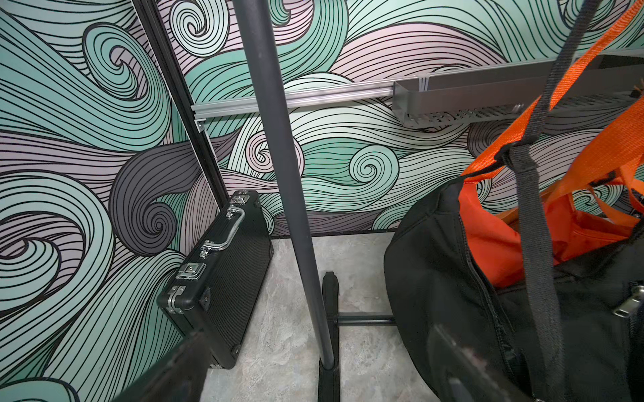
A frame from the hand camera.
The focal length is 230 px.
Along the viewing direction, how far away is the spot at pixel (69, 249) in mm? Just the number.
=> 309
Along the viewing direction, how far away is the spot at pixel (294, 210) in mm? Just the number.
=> 207
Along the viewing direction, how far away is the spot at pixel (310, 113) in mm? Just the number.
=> 566
